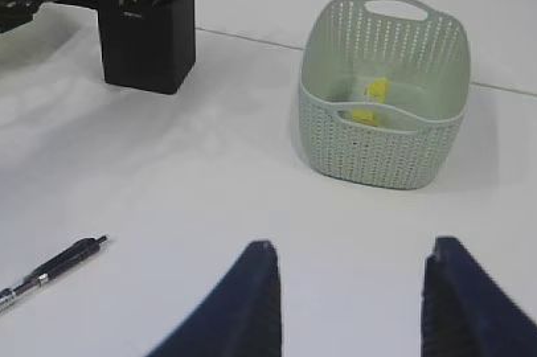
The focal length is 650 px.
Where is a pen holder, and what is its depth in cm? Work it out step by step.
Pixel: (146, 40)
Endpoints: (101, 40), (195, 37)
Apparent span = sqrt((195 - 101)^2 + (40 - 37)^2) = 94 px
Real span ≈ 9.3 cm
Depth = focal length * real span / apparent span = 650 * 9.3 / 94 = 64.3 cm
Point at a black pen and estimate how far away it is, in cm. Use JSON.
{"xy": [86, 246], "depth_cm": 49.7}
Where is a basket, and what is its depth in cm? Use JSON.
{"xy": [389, 140], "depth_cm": 55.1}
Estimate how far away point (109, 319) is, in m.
0.459
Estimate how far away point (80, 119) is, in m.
0.625
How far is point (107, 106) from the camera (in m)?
0.646
